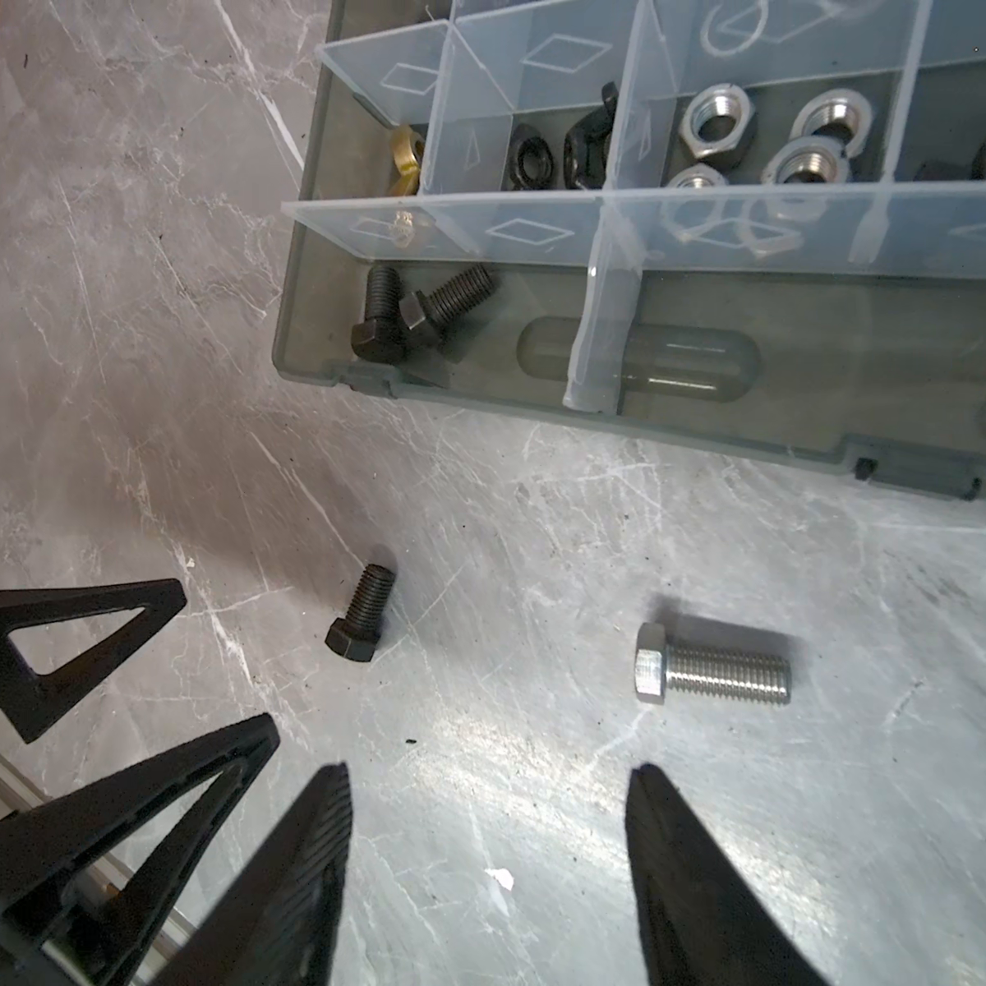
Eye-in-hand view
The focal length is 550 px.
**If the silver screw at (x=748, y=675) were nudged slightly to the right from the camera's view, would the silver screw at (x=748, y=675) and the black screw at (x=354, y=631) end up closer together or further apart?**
further apart

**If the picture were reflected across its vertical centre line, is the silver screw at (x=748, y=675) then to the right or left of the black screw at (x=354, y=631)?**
left

